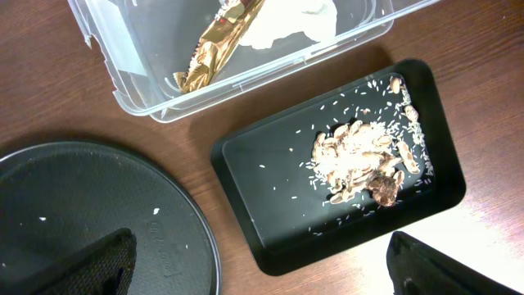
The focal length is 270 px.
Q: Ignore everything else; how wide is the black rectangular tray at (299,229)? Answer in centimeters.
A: 18.9cm
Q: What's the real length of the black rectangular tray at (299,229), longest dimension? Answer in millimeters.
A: 273mm
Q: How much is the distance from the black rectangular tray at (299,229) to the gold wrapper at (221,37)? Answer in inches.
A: 10.1in
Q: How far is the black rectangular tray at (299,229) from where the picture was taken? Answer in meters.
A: 0.357m
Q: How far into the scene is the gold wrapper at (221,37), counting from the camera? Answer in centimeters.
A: 28.4cm
